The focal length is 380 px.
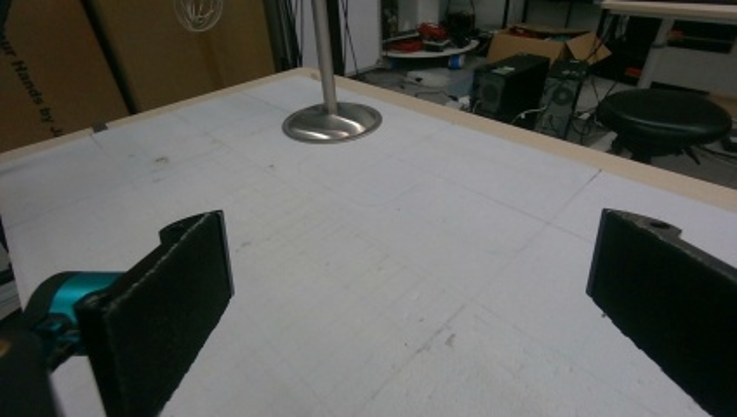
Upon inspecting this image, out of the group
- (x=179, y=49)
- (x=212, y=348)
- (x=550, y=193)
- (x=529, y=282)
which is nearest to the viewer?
(x=212, y=348)

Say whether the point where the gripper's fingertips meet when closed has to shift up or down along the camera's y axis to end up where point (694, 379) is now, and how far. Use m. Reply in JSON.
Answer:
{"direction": "down", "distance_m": 0.024}

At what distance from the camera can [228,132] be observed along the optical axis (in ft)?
1.817

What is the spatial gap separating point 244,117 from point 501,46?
2320 millimetres

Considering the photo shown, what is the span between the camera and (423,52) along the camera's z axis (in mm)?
2628

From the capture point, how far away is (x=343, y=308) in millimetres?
281

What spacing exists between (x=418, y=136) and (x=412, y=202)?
0.157 meters

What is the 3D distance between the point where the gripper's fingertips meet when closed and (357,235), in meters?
0.238

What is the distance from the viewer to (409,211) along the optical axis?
0.375 meters

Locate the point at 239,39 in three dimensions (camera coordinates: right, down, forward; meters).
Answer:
(-0.556, -0.729, 1.623)

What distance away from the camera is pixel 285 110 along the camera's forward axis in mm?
614

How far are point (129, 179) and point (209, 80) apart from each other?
1.315 m

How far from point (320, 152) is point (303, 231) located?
0.539 feet

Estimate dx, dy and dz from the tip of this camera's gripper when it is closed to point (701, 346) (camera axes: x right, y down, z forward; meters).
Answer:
(0.050, 0.018, -0.046)

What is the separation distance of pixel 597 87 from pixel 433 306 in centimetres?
252.9

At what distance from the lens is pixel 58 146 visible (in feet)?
1.785

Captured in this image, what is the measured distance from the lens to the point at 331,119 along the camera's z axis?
1.815ft

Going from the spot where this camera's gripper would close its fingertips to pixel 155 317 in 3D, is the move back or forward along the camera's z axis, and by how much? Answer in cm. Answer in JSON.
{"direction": "back", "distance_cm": 4.7}

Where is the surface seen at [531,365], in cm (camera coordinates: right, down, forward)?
(10.2, 9.9, 23.5)

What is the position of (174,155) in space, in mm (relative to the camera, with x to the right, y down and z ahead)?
(-258, -70, 503)

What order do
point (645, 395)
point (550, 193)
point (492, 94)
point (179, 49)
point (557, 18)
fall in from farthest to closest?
point (557, 18)
point (492, 94)
point (179, 49)
point (550, 193)
point (645, 395)

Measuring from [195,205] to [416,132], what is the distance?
295 mm

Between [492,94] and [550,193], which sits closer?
[550,193]

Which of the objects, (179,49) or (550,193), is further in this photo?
(179,49)

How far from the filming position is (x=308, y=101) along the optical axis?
2.109 ft

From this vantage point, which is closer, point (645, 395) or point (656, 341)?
point (656, 341)

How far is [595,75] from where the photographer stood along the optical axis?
2443mm
